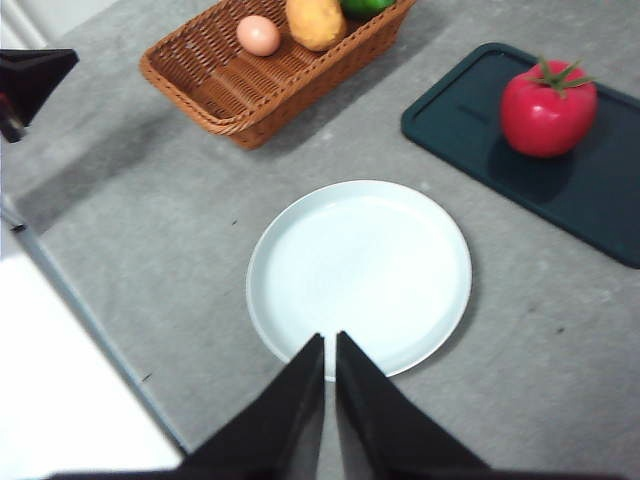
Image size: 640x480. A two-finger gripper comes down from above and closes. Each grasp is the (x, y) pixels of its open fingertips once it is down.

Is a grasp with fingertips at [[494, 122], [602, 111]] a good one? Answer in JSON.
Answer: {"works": true}

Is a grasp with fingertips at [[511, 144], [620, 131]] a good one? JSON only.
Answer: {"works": false, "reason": "slips"}

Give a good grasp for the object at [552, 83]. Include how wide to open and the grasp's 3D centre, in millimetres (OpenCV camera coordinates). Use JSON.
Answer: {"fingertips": [[491, 102], [602, 120]], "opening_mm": 90, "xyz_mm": [188, -110, 392]}

